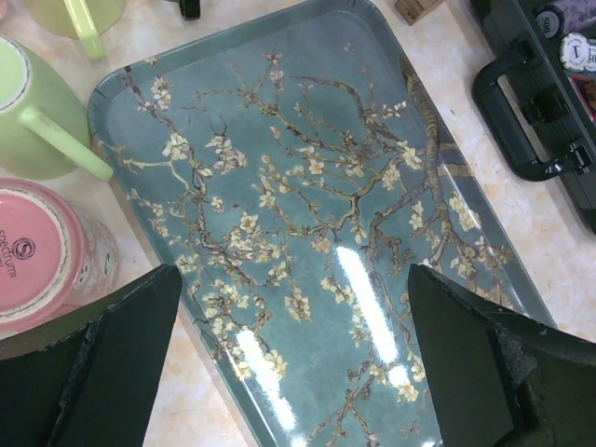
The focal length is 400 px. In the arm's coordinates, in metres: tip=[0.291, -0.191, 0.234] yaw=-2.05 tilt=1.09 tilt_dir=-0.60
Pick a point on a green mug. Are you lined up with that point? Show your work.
Green mug: at (10, 104)
Spot straight below the gripper: (240, 295)
Error right in the picture ≈ -0.153 m
Error up in the picture ≈ 0.110 m
Picture right, in the arm's axes = (cos(yaw), sin(yaw)) = (cos(-2.05), sin(-2.05)) = (-0.461, -0.887)
Picture up, in the arm's axes = (-sin(yaw), cos(yaw)) = (0.887, -0.461)
Move = error right × picture right + error up × picture up = -0.153 × (-0.461, -0.887) + 0.110 × (0.887, -0.461) = (0.168, 0.085) m
Goal = tip + move = (0.291, -0.191) + (0.168, 0.085) = (0.459, -0.106) m
Length of the move = √(0.168² + 0.085²) = 0.188 m
Lined up (within 0.02 m)? 0.188 ≥ 0.02, so no
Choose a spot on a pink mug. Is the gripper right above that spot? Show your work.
Pink mug: at (15, 256)
Spot straight below the gripper: (240, 295)
Error right in the picture ≈ -0.136 m
Error up in the picture ≈ 0.016 m
Picture right, in the arm's axes = (cos(yaw), sin(yaw)) = (cos(-2.05), sin(-2.05)) = (-0.461, -0.887)
Picture up, in the arm's axes = (-sin(yaw), cos(yaw)) = (0.887, -0.461)
Move = error right × picture right + error up × picture up = -0.136 × (-0.461, -0.887) + 0.016 × (0.887, -0.461) = (0.077, 0.113) m
Goal = tip + move = (0.291, -0.191) + (0.077, 0.113) = (0.368, -0.078) m
Length of the move = √(0.077² + 0.113²) = 0.137 m
Lined up (within 0.02 m)? 0.137 ≥ 0.02, so no
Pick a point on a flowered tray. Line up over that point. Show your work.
Flowered tray: at (273, 137)
Spot straight below the gripper: (240, 295)
Error right in the picture ≈ 0.026 m
Error up in the picture ≈ 0.147 m
Picture right, in the arm's axes = (cos(yaw), sin(yaw)) = (cos(-2.05), sin(-2.05)) = (-0.461, -0.887)
Picture up, in the arm's axes = (-sin(yaw), cos(yaw)) = (0.887, -0.461)
Move = error right × picture right + error up × picture up = 0.026 × (-0.461, -0.887) + 0.147 × (0.887, -0.461) = (0.118, -0.091) m
Goal = tip + move = (0.291, -0.191) + (0.118, -0.091) = (0.409, -0.282) m
Length of the move = √(0.118² + (-0.091)²) = 0.149 m
Lined up before moving (within 0.02 m)? 0.149 ≥ 0.02, so no
